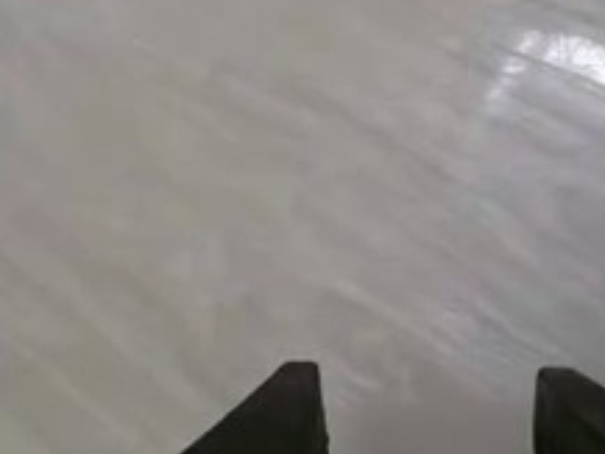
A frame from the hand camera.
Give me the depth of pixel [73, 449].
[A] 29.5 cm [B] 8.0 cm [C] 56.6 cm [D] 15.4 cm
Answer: D
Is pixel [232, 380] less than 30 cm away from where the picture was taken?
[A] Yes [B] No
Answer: A
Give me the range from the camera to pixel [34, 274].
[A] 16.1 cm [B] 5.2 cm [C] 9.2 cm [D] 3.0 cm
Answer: A
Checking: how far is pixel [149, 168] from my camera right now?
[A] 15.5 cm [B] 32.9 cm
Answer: A
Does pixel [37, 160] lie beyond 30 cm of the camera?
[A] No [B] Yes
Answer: A
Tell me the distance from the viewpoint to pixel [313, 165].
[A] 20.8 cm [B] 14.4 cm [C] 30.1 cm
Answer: B
